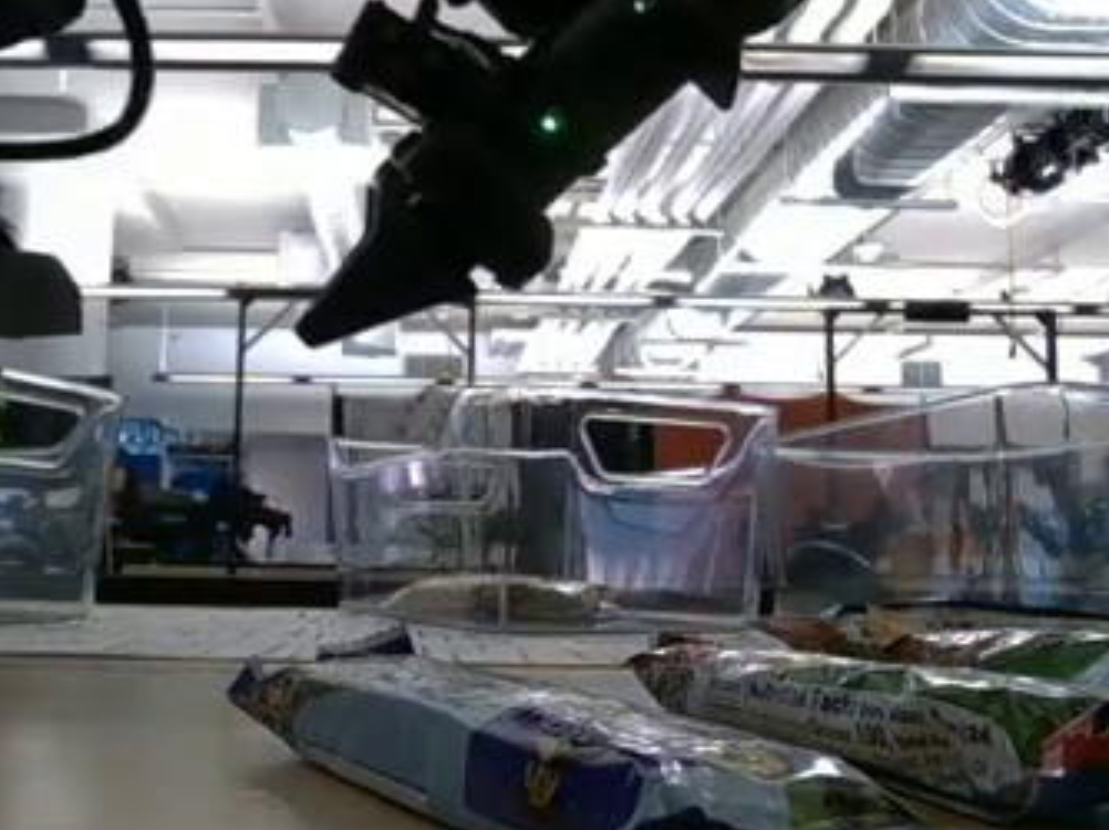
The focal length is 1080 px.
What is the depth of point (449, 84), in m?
0.430
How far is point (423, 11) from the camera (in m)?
0.415
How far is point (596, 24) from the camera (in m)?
0.443
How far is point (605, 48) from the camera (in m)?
0.440
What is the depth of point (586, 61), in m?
0.441
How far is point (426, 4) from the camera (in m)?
0.414
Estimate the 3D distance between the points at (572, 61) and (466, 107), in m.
0.048
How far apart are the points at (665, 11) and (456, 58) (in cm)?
8.8
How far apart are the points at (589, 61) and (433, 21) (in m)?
0.069
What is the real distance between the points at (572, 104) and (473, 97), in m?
0.041
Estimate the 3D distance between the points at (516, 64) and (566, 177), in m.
0.050
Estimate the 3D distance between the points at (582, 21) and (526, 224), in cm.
11.6
